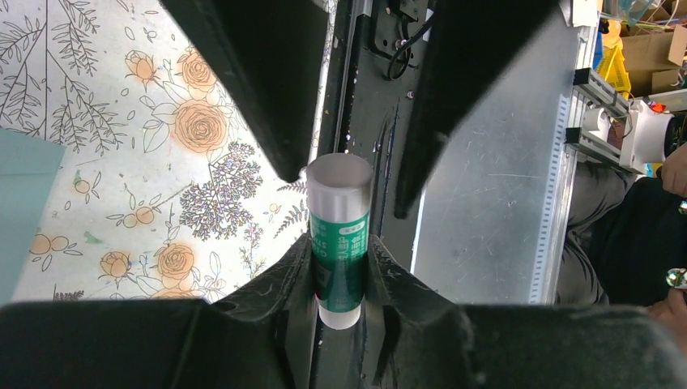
Estimate how much forward motion is left before the fingertips draw even with the envelope at [29, 156]. Measure in centimetres.
Answer: Roughly 7.2 centimeters.
Identify whether the envelope at [29, 156] is left or right of the gripper in the image.
Answer: Left.
How big is the gap between the gripper tips and the small white cap at [342, 320]? Measure in centimetres.
Answer: Roughly 3.2 centimeters.
What is the fingertip distance to the glue stick at [339, 172]? Measure in centimetres.
Answer: Roughly 5.4 centimeters.
